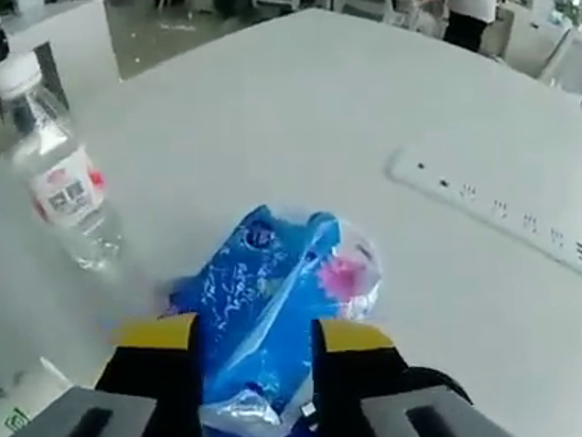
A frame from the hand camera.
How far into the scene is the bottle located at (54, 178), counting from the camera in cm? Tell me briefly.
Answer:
Depth: 15.5 cm.
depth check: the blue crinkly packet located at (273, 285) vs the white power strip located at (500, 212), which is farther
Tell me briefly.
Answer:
The white power strip, it's more distant.
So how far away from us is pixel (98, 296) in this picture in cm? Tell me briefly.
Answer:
Around 21.5 cm.
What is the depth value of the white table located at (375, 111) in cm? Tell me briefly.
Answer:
Estimated at 40.8 cm.
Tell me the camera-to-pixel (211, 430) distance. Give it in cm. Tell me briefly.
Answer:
Around 15.4 cm.
